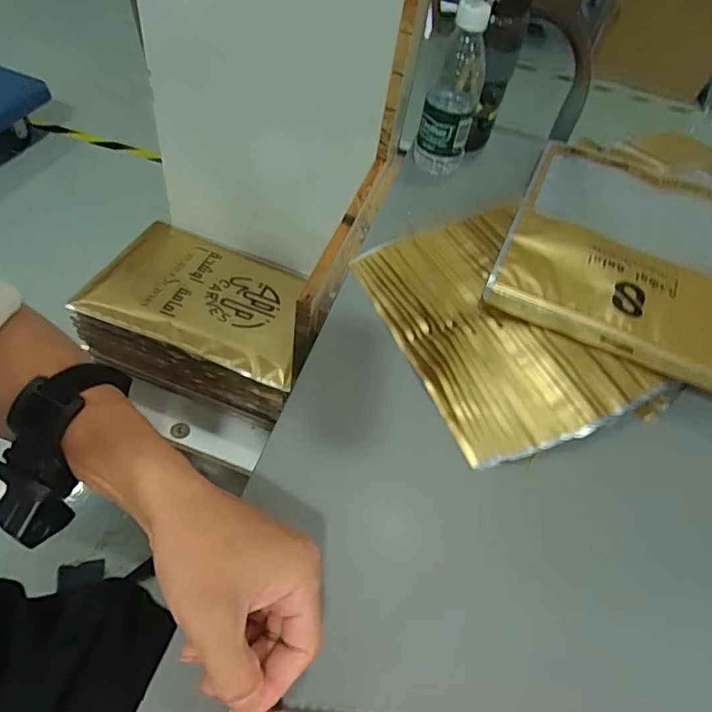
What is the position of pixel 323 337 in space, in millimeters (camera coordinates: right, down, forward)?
(-31, -17, 497)

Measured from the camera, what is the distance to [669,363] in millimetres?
445

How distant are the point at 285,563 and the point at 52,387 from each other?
0.171m

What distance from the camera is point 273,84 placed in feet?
3.150

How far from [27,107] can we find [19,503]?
1809 mm

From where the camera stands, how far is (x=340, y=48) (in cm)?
86.7

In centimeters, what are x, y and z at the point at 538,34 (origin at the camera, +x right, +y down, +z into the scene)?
(64.6, -113.7, 187.5)

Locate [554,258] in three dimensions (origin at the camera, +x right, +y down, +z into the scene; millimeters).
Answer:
(190, -93, 506)

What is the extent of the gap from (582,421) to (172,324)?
562mm

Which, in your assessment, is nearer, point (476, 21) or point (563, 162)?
point (476, 21)

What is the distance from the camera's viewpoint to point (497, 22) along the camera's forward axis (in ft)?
1.910

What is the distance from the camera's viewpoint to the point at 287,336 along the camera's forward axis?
786 millimetres

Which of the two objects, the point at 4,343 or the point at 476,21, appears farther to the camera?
the point at 476,21

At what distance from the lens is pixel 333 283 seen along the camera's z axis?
0.526 metres

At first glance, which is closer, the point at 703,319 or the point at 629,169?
the point at 703,319

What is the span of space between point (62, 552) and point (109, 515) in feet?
0.315

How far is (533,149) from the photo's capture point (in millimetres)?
687

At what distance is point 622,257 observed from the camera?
0.518 metres

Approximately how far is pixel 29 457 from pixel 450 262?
375 mm

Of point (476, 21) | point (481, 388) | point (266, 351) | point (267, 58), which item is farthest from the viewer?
point (267, 58)

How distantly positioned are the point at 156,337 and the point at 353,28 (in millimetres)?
546

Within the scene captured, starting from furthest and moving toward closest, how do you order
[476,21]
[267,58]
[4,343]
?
1. [267,58]
2. [476,21]
3. [4,343]

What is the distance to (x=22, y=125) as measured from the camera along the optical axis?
1659 mm
